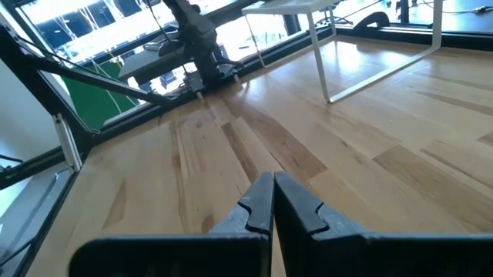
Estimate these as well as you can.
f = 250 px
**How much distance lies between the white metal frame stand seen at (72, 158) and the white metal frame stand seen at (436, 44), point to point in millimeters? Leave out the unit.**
757

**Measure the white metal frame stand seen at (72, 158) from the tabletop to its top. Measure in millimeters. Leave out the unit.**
99

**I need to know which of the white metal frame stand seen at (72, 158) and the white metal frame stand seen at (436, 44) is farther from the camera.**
white metal frame stand seen at (72, 158)

